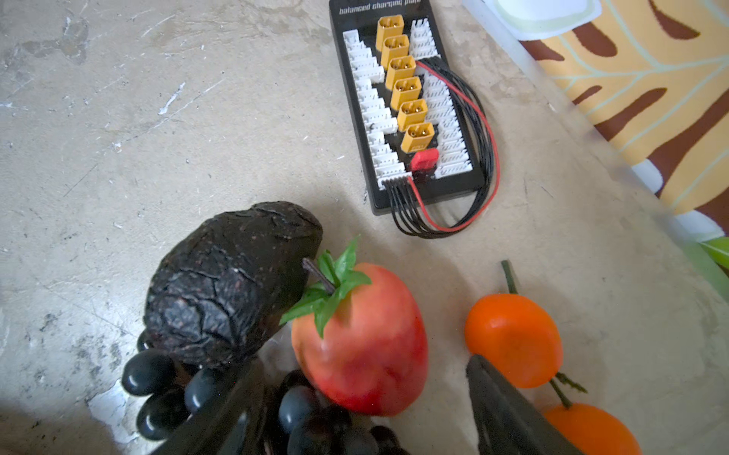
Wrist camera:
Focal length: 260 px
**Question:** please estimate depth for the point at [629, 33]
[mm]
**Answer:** 162mm

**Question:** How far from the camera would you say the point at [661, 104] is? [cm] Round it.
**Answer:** 17cm

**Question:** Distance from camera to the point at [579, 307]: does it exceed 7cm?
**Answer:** Yes

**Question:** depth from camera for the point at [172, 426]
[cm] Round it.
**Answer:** 11cm

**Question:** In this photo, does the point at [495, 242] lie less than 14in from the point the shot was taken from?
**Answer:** Yes

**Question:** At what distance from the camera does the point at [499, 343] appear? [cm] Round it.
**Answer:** 12cm

